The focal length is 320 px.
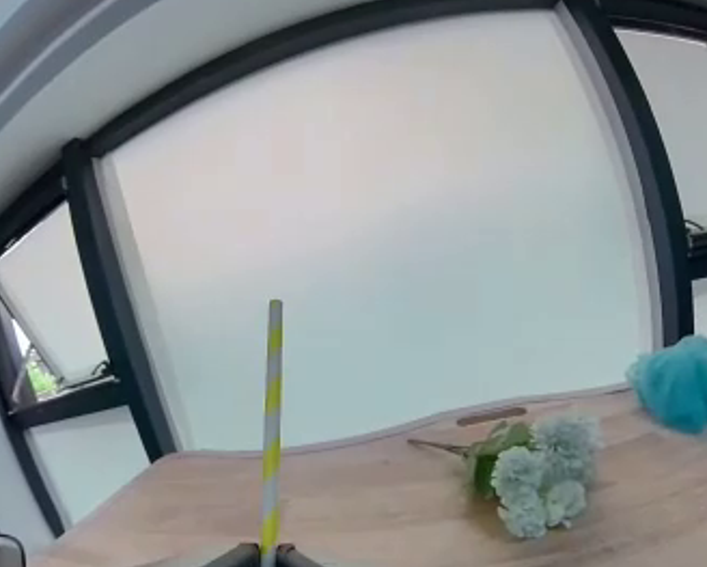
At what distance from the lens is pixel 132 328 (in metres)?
0.87

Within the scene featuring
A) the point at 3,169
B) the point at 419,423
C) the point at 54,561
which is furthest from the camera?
the point at 3,169

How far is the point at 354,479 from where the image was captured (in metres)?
0.38

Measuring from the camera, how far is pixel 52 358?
39.29 inches

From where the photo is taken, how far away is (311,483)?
38.1 centimetres

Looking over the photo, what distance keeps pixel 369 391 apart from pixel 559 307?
57.5 centimetres

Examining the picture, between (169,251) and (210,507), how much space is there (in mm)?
820

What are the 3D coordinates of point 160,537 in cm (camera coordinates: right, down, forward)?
(-22.9, 30.7, 26.9)

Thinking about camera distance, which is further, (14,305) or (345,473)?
(14,305)

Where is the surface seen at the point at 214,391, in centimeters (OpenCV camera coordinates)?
(-42.7, 32.4, 90.3)

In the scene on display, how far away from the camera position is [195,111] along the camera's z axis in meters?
0.94

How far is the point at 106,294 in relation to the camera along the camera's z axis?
83.0cm

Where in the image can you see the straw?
(270, 475)

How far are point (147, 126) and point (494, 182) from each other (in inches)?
41.04

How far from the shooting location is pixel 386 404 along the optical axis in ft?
2.88

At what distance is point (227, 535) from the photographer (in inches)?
10.79

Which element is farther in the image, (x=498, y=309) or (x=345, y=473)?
(x=498, y=309)

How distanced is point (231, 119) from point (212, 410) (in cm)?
90.8
